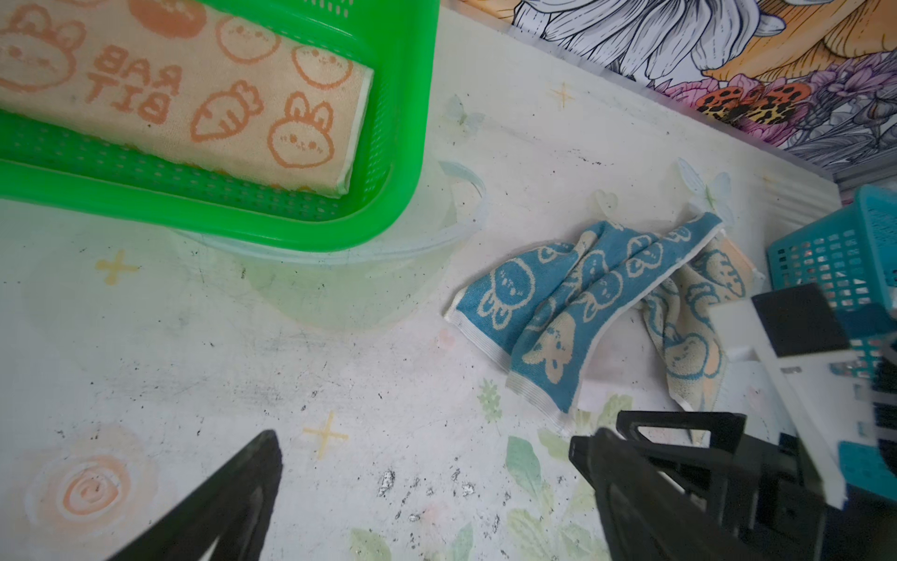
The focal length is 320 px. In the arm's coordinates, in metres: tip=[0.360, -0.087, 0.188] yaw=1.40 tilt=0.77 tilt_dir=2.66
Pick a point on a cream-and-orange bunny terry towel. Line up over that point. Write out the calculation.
Cream-and-orange bunny terry towel: pixel (163, 76)
Where the gripper would land: (372, 394)
Error right in the image ~ -0.168 m
Error up in the image ~ 0.218 m
Image right, in the arm's axes = (cos(yaw), sin(yaw)) = (cos(1.40), sin(1.40)) = (0.170, 0.985)
Image up, in the arm's axes = (-sin(yaw), cos(yaw)) = (-0.985, 0.170)
Move = error right * image right + error up * image up = -0.168 * (0.170, 0.985) + 0.218 * (-0.985, 0.170) = (-0.243, -0.128) m
Goal = tip + move = (0.360, -0.087) + (-0.243, -0.128) = (0.117, -0.215) m
Length of the move = sqrt((-0.243)**2 + (-0.128)**2) = 0.275 m
Lined up before the move (within 0.02 m)? 0.275 >= 0.02, so no
